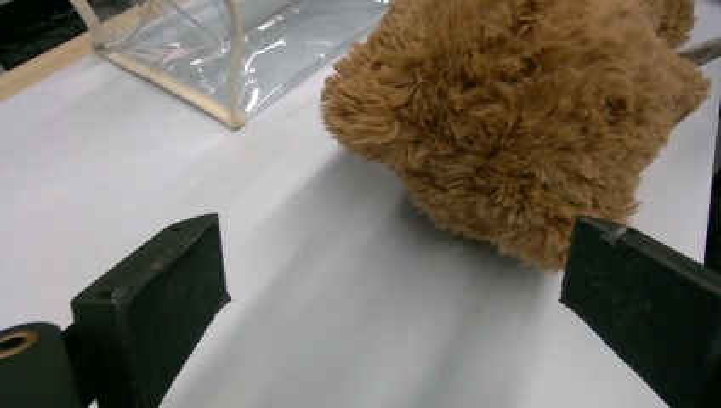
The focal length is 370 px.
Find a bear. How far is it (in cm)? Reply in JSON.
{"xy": [510, 128], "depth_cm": 13.2}
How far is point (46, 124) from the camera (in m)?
0.298
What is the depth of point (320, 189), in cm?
24.4
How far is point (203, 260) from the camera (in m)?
0.078
